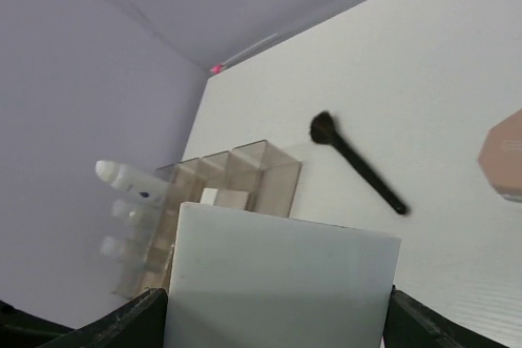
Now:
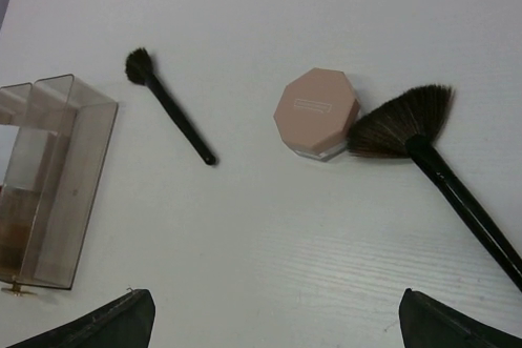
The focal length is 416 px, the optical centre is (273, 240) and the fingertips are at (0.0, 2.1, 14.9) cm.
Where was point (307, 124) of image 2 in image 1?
[521, 165]
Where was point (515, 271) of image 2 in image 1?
out of view
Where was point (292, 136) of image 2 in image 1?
[502, 179]
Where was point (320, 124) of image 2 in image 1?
out of view
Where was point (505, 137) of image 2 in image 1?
out of view
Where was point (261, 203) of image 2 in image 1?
[463, 252]
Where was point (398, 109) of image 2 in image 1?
out of view
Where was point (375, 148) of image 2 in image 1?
out of view
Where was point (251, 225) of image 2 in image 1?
[453, 275]
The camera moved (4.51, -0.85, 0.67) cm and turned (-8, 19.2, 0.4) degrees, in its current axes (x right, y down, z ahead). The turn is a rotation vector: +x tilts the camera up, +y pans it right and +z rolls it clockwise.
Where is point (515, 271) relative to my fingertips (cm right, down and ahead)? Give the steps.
Match in image 1: out of view, so can't triangulate
Depth by eye ≈ 24.0 cm
Right of the camera = (x - centre x) * depth / focal length = (515 - 273) * 24.0 / 416 = 14.0 cm
Down from the camera = (y - centre y) * depth / focal length = (271 - 240) * 24.0 / 416 = 1.8 cm
Offset = (right, down, depth) - fingertips = (14.0, 1.8, 24.0) - (0.0, 2.1, 14.9) = (14.0, -0.3, 9.1) cm
Is that point where the fingertips would close? no
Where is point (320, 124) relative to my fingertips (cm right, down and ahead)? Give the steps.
Match in image 1: out of view, so can't triangulate
Depth by eye ≈ 30.5 cm
Right of the camera = (x - centre x) * depth / focal length = (320 - 273) * 30.5 / 416 = 3.4 cm
Down from the camera = (y - centre y) * depth / focal length = (124 - 240) * 30.5 / 416 = -8.5 cm
Offset = (right, down, depth) - fingertips = (3.4, -8.5, 30.5) - (0.0, 2.1, 14.9) = (3.4, -10.6, 15.6) cm
Is that point where the fingertips would close? no
